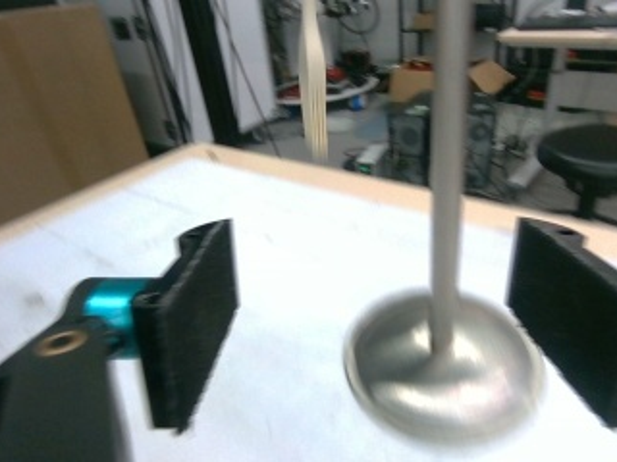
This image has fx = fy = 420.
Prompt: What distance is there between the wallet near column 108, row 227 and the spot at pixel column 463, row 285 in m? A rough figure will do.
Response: Wallet not visible

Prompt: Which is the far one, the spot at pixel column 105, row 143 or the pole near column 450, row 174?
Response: The spot at pixel column 105, row 143

